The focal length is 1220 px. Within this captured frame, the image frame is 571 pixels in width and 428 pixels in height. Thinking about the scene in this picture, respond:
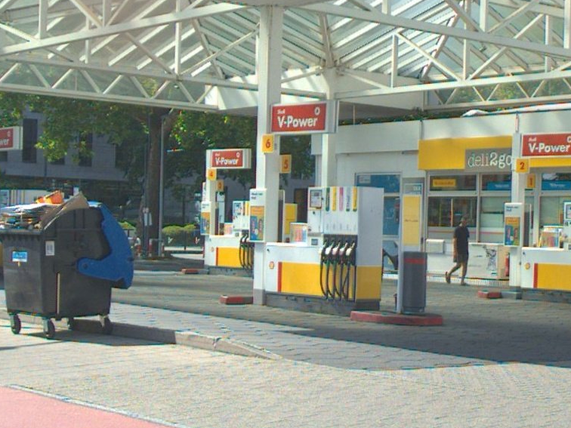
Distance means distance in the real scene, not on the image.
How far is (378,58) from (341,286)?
18104 mm

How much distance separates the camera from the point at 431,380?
10.6 m

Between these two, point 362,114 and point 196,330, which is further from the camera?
point 362,114

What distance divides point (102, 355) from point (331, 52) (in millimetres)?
23625

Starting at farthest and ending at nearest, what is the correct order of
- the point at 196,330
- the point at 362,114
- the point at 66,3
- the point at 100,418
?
the point at 362,114 > the point at 66,3 > the point at 196,330 > the point at 100,418

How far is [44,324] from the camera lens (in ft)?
45.9

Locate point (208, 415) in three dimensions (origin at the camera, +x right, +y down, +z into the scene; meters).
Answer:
(-0.57, 1.42, 9.02)

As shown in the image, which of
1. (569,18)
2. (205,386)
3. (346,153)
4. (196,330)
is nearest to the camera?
(205,386)

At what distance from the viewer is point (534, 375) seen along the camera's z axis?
1124cm

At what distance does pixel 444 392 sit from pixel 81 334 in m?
5.98

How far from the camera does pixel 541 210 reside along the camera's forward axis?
3161cm

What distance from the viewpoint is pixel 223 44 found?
1443 inches

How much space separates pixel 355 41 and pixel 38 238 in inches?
851

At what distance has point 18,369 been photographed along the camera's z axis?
11554 mm

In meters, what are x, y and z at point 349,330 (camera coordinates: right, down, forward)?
(0.86, 1.50, 16.41)

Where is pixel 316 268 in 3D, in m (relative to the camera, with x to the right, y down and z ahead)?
(0.50, 0.84, 19.78)

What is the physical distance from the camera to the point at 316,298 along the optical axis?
19.8 m

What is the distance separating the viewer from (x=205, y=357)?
12333 mm

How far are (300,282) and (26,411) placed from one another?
1111 cm

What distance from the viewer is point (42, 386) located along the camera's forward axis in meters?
10.4

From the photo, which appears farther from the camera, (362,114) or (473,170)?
(362,114)

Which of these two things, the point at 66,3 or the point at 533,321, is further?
the point at 66,3

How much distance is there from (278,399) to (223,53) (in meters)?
25.1
